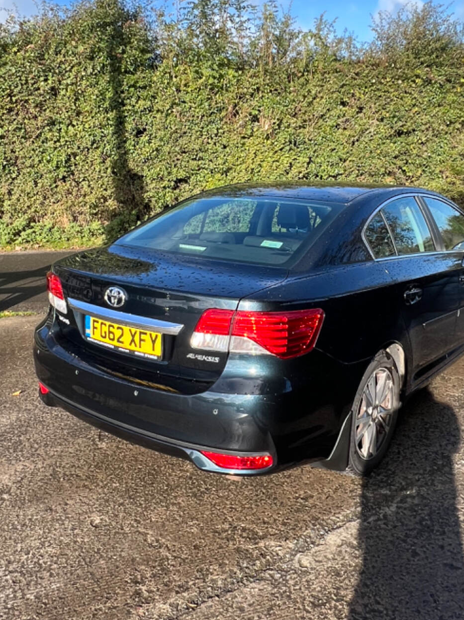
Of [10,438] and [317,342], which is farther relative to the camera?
[10,438]

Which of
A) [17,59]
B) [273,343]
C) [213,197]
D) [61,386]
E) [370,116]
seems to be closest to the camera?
[273,343]

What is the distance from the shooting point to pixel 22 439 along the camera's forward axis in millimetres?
3603

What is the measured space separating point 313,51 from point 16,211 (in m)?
6.00

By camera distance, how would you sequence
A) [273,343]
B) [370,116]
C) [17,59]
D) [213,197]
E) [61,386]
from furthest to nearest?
[370,116], [17,59], [213,197], [61,386], [273,343]

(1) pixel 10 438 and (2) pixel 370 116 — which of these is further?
(2) pixel 370 116

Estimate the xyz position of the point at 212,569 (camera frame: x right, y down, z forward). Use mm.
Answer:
(-80, 1087, 2537)

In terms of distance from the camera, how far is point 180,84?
975 cm

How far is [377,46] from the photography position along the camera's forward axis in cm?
1105

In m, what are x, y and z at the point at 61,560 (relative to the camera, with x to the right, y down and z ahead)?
(-0.72, 1.06, 2.59)

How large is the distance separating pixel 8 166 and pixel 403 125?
726 centimetres

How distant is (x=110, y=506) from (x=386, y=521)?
134 cm

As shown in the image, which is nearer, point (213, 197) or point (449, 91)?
point (213, 197)

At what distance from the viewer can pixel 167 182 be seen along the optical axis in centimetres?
1015

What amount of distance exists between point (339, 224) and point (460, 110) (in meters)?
9.74

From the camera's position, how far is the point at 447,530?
2.74 m

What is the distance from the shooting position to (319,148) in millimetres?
10691

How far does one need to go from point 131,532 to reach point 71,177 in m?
7.98

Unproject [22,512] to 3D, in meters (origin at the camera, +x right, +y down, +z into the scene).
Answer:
(-1.01, 0.97, 2.93)

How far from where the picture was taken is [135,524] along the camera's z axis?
282cm

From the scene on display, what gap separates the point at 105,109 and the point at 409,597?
8.83 meters

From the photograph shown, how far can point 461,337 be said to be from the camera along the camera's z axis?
423 cm

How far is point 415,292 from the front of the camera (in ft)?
11.2
